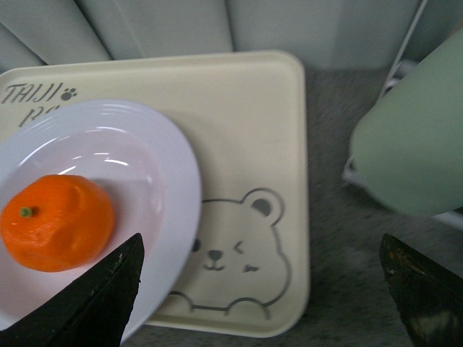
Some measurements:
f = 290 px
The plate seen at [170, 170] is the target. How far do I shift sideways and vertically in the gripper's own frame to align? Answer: left: 5.8 centimetres and down: 4.3 centimetres
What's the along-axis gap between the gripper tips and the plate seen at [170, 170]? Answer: 12.9 centimetres
